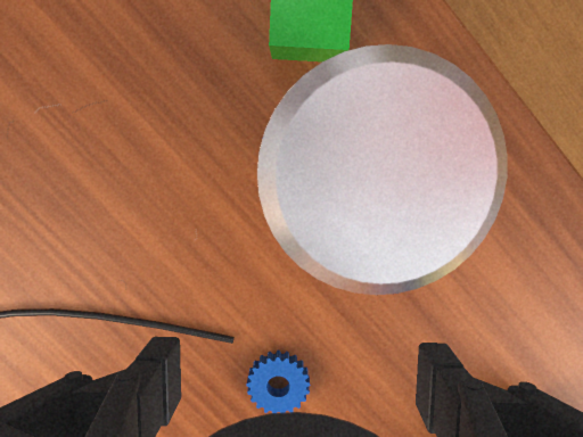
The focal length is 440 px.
Depth estimate for the cube at column 309, row 29, please. (Unit: millimetres) No need to be exact. Reply in plain English.
Answer:
Close to 180 mm.
At what distance from the camera does the gear at column 274, row 395 appear in millimetres? No need to be exact. Reply in plain English.
Answer:
I'd estimate 239 mm.
Report the depth value at point column 239, row 222. (Unit: millimetres) No need to be exact. Reply in plain English.
Answer:
Roughly 228 mm.
How much more distant from the viewpoint is point column 111, row 194 than the can at column 382, row 170 in millimetres? No need to be exact. Reply in plain English.
Answer:
The gap is 136 mm.
